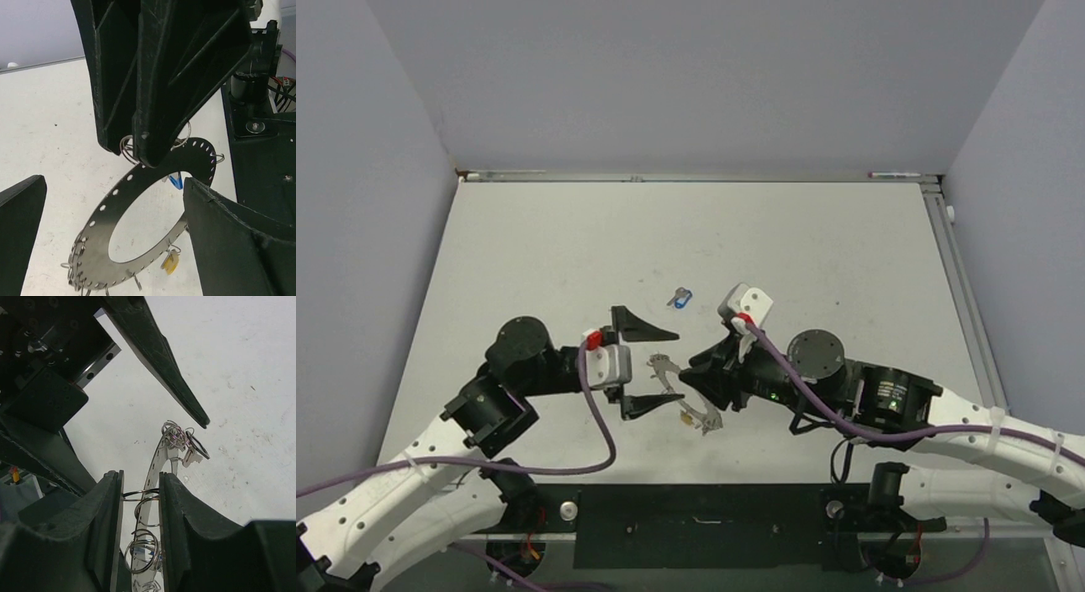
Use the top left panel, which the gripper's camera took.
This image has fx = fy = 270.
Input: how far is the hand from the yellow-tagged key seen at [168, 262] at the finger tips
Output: approximately 25.5 centimetres
